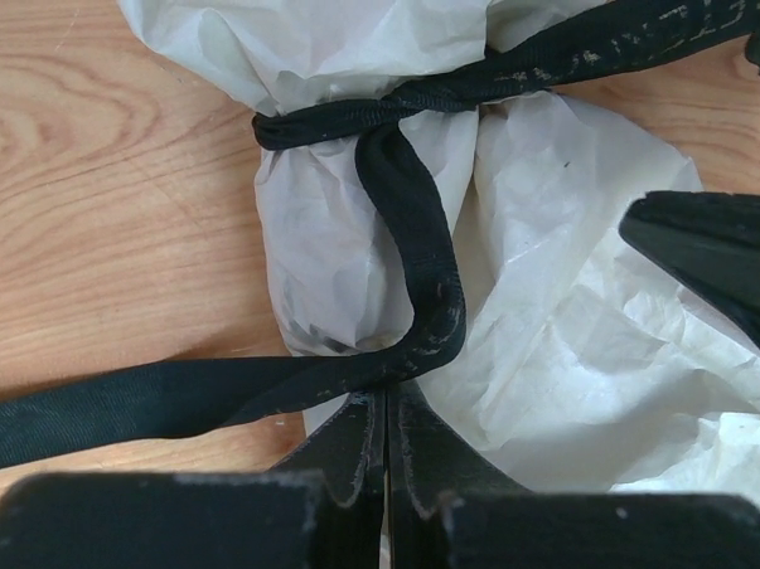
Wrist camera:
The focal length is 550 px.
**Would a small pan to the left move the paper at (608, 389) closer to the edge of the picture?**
Yes.

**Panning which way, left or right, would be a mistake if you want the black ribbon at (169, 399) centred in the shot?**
Right.

